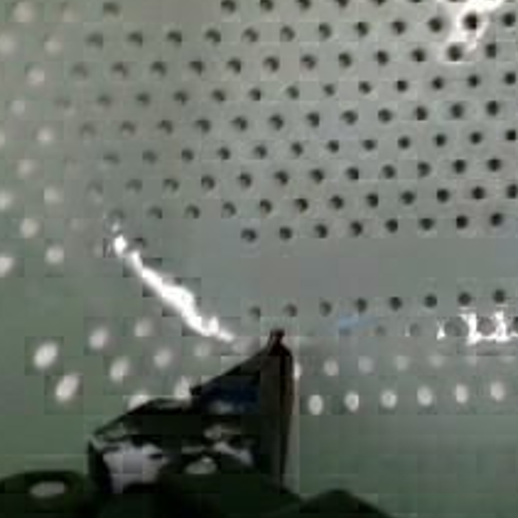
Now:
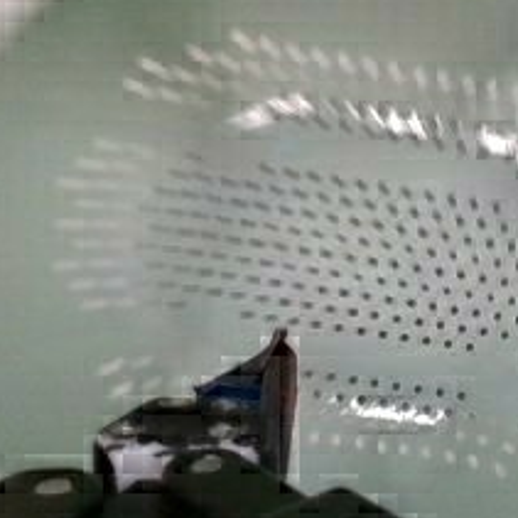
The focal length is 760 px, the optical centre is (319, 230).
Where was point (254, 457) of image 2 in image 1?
on the gripper
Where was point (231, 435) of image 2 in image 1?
on the gripper
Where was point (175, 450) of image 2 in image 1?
on the gripper
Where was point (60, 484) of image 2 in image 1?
on the gripper
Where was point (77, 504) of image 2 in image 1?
on the gripper
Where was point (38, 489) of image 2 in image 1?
on the gripper
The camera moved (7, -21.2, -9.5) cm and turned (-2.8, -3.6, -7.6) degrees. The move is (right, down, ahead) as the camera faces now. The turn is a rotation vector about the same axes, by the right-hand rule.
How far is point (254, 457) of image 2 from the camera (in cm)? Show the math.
In image 1: it moves with the camera, so can't triangulate
Depth by eye ≈ 11.0 cm
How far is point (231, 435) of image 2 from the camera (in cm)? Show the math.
In image 1: it moves with the camera, so can't triangulate
Depth by eye ≈ 11.5 cm
